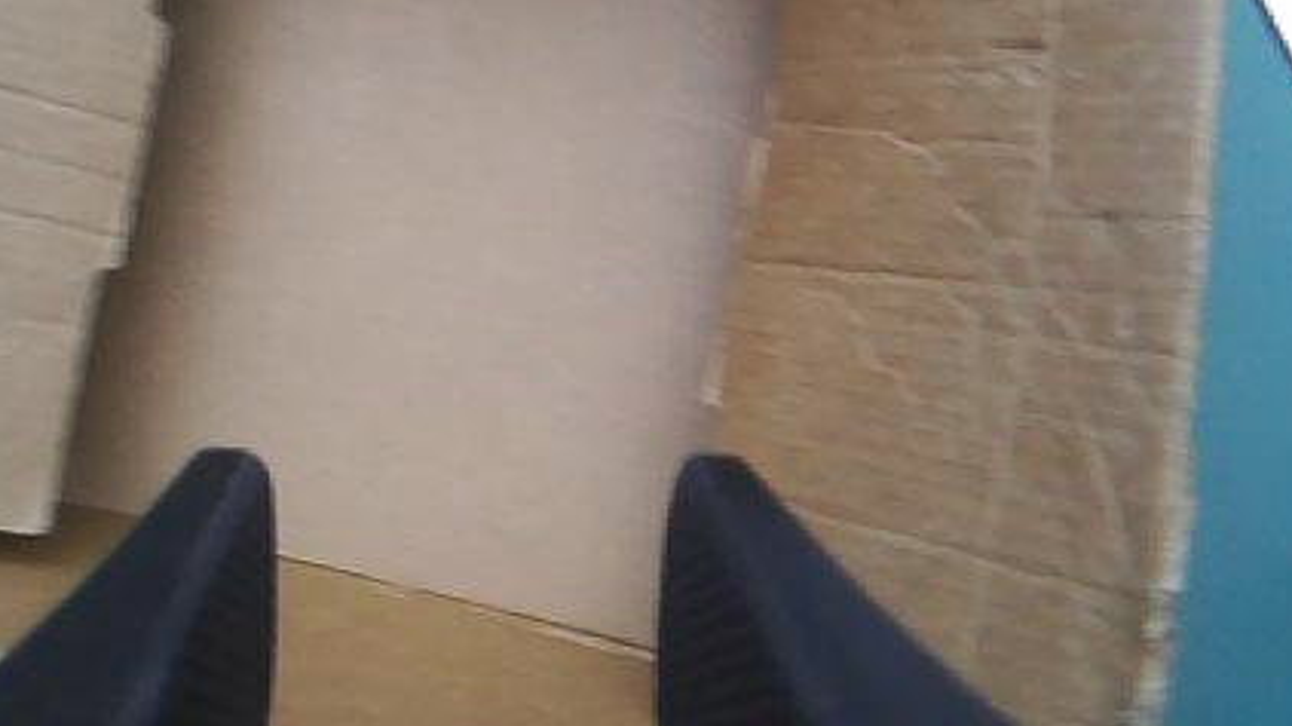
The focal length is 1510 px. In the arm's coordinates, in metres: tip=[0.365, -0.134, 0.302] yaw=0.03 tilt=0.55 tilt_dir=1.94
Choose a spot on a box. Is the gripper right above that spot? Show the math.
Box: pixel (476, 75)
Going straight down, the gripper lands at: (647, 461)
Error right in the image ≈ -0.043 m
Error up in the image ≈ 0.092 m
Image right, in the arm's axes = (cos(yaw), sin(yaw)) = (cos(0.03), sin(0.03)) = (1.000, 0.030)
Image up, in the arm's axes = (-sin(yaw), cos(yaw)) = (-0.030, 1.000)
Move = error right * image right + error up * image up = -0.043 * (1.000, 0.030) + 0.092 * (-0.030, 1.000) = (-0.046, 0.091) m
Target = tip + move = (0.365, -0.134) + (-0.046, 0.091) = (0.319, -0.043) m
Length of the move = sqrt((-0.046)^2 + 0.091^2) = 0.102 m
Lined up (within 0.02 m)? 0.102 >= 0.02, so no
